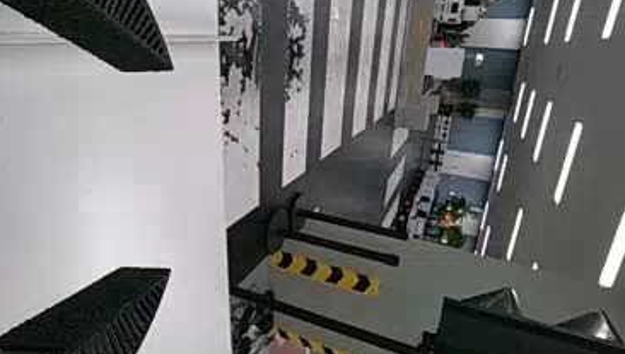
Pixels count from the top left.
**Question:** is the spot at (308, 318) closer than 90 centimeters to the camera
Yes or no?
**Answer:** No

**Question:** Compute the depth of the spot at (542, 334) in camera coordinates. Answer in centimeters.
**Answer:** About 147.8 centimeters

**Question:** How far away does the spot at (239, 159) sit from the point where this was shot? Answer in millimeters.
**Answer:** About 2074 millimeters

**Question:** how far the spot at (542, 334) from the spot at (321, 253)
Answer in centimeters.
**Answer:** About 152.4 centimeters

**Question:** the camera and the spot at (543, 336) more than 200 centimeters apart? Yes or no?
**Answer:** No

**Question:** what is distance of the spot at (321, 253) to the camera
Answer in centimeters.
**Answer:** About 275.1 centimeters

